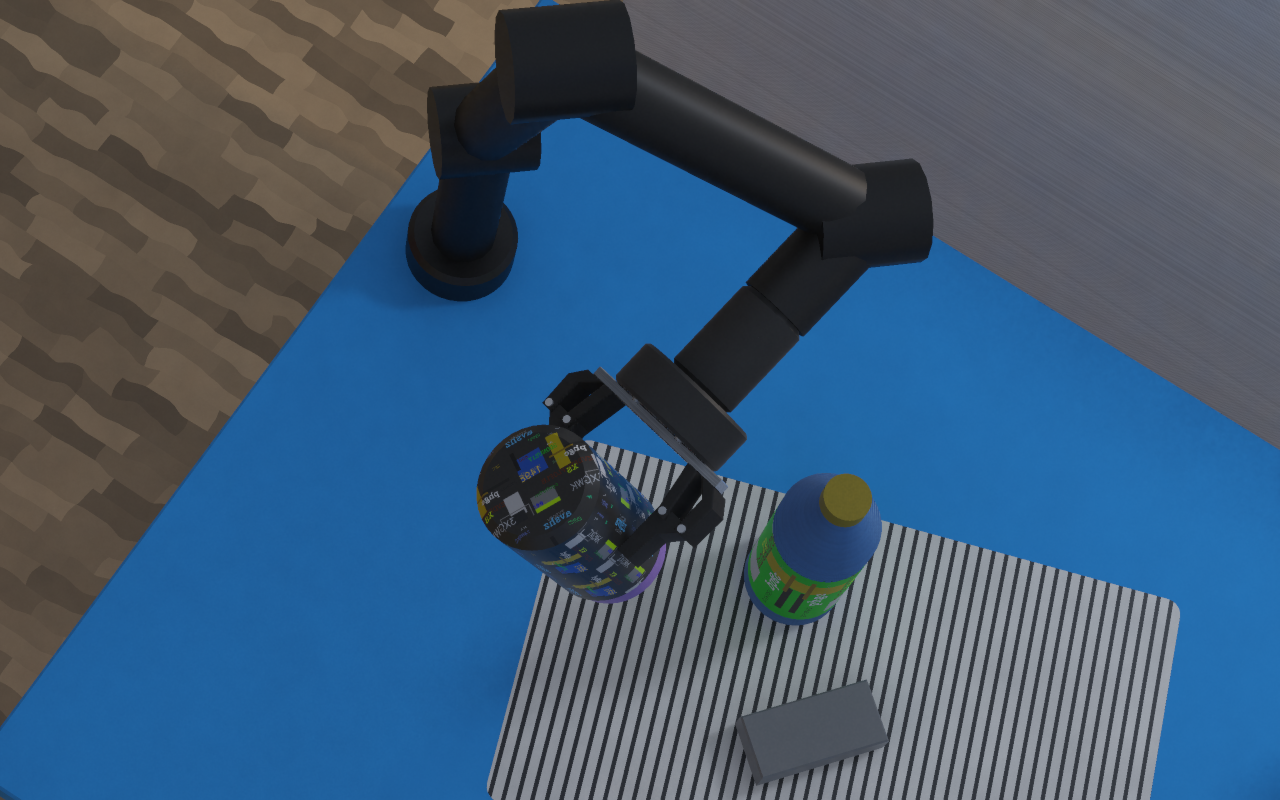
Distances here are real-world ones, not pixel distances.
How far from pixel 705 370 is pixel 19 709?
0.526 metres

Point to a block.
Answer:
(811,732)

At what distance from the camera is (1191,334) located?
2182 millimetres

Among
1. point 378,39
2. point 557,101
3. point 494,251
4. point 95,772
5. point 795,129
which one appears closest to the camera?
point 557,101

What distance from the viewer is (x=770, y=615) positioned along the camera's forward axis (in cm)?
171.6

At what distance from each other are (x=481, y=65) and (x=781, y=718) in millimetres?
1363

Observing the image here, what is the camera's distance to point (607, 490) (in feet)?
4.466

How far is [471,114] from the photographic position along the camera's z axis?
149.7cm

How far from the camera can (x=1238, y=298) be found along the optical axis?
2098 millimetres

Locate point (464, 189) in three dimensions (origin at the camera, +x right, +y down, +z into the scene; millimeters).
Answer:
(-110, -132, 1638)

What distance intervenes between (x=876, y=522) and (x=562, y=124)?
39.5 cm

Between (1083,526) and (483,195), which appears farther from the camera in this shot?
(1083,526)

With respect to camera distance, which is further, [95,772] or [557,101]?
[95,772]

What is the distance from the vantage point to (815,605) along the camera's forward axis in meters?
1.678

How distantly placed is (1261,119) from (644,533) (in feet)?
2.369

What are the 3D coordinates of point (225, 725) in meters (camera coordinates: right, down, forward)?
(-0.261, 0.205, 1.645)

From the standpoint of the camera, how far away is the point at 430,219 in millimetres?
1748

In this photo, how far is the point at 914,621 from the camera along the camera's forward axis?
173.4cm
